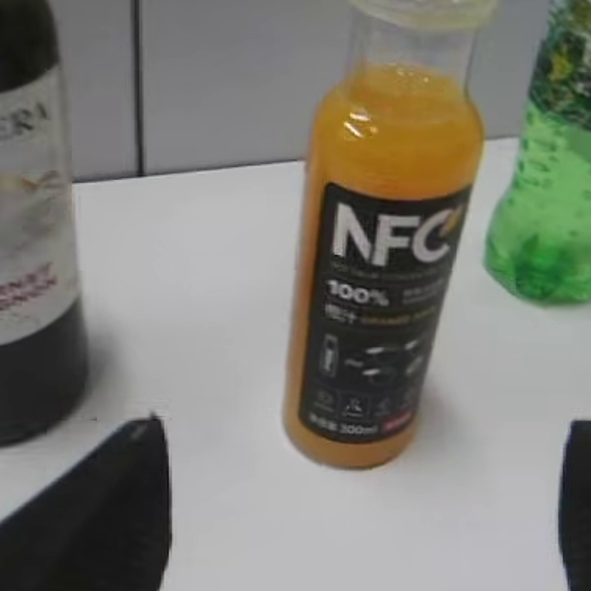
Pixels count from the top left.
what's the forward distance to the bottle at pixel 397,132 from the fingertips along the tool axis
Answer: About 11.0 centimetres.
